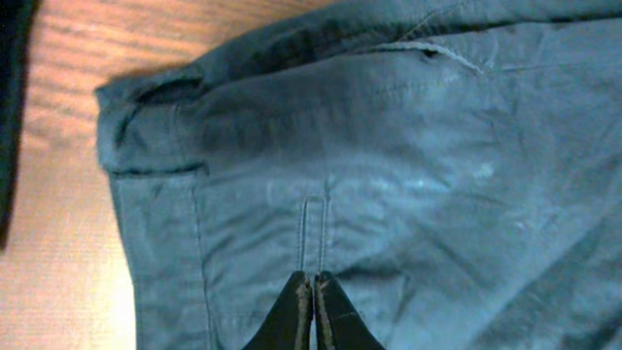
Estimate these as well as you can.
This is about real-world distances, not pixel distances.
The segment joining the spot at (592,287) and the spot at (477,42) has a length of 21.4 cm.
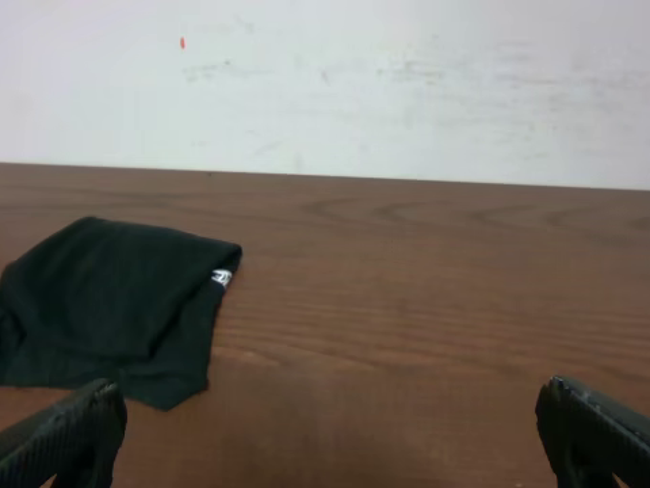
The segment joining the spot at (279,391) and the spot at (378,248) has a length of 20.4 cm.
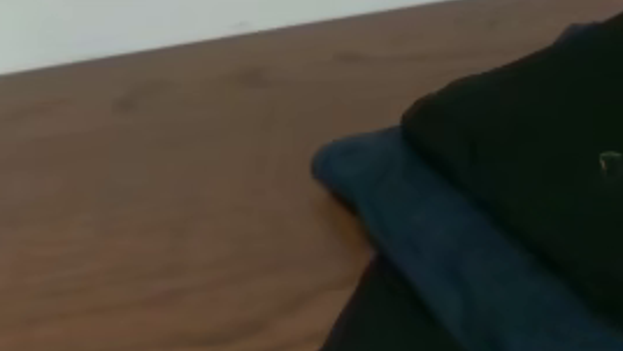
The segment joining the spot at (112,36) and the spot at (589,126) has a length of 35.7 cm.
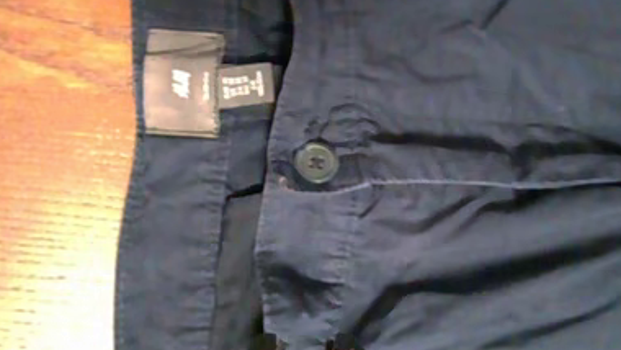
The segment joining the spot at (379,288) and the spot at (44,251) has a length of 13.7 cm.
